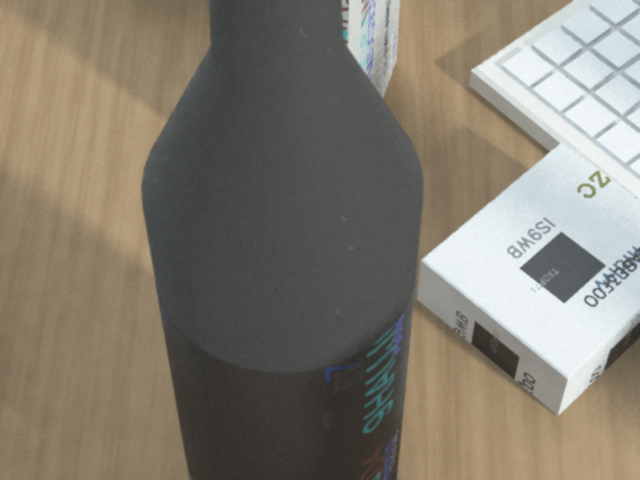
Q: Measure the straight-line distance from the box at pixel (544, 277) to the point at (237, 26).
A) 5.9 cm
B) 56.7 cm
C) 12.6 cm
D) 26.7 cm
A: D
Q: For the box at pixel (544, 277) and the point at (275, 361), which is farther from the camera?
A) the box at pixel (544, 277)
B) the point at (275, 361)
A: A
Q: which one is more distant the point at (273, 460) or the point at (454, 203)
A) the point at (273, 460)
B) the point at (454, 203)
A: B
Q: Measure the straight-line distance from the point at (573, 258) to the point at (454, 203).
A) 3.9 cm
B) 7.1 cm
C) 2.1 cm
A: B
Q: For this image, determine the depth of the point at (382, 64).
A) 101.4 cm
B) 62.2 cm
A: B
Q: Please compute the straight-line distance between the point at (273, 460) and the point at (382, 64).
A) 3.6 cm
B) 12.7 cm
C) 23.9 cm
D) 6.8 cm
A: C
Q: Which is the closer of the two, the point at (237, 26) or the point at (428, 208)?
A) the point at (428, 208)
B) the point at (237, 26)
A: B
